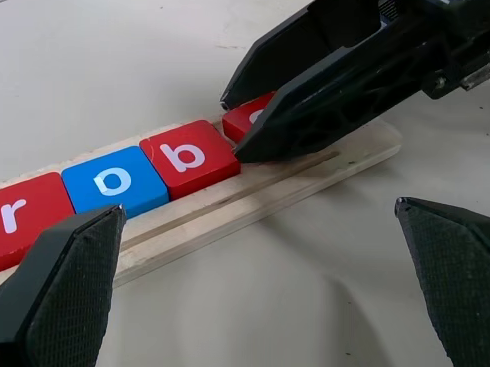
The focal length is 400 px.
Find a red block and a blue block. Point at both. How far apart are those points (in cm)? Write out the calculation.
Red block: at (10, 217), depth ~ 12.8 cm
Blue block: at (123, 178), depth ~ 14.0 cm
Offset in the image plane ~ 3.6 cm
Depth offset = 14.0 - 12.8 = 1.2 cm
Straight-line distance = sqrt(offset in the image plane**2 + depth offset**2) = sqrt(3.6**2 + 1.2**2) = 3.8 cm
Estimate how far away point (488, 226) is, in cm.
7.4
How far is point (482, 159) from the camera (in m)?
0.162
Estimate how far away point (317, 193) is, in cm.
14.8
